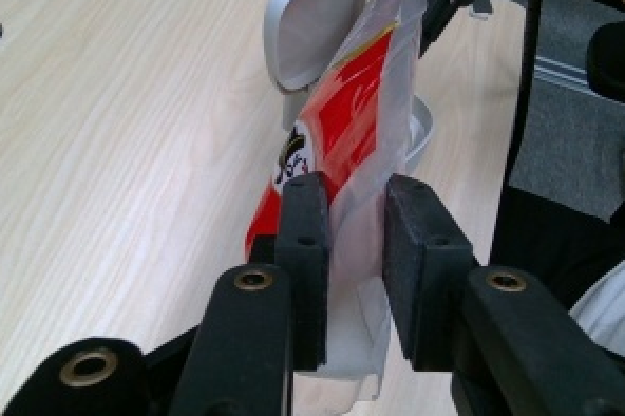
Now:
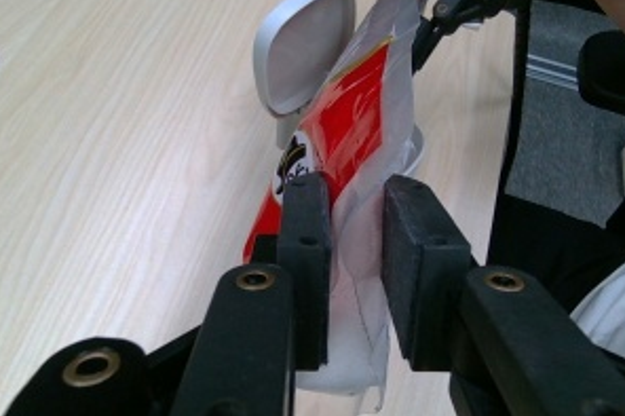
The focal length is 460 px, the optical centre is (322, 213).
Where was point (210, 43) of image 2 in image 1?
[217, 25]
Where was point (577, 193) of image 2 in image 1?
[579, 193]
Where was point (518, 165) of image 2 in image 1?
[520, 164]
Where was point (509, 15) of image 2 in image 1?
[519, 6]
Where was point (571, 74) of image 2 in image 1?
[572, 74]
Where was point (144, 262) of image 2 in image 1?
[146, 241]
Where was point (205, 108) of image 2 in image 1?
[211, 90]
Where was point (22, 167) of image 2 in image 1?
[24, 144]
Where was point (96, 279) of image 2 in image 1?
[97, 257]
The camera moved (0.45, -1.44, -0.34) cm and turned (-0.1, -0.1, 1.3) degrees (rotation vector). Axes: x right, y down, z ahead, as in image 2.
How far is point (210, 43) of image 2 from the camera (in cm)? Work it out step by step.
Match in image 1: (217, 25)
Lens distortion: small
Corrected for the turn = (217, 25) rotated by (0.1, 0.1, -1.3) degrees = (214, 27)
Parallax in y = 27 - 43 = -16 px
Pixels from centre = 27 - 213 = -186 px
Depth = (focal length * move down - pixels from centre * move ahead) / parallax = (460 * (-1.44) - (-186) * (-0.34)) / (-16) = (-662.4 - 63.24) / (-16) = -725.64 / (-16) = 45.4 cm
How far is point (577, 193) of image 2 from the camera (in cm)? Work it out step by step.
Match in image 1: (579, 193)
Lens distortion: small
Corrected for the turn = (579, 193) rotated by (0.1, 0.1, -1.3) degrees = (580, 186)
Parallax in y = 186 - 193 = -7 px, too small to triangulate
Depth ≈ 110.0 cm
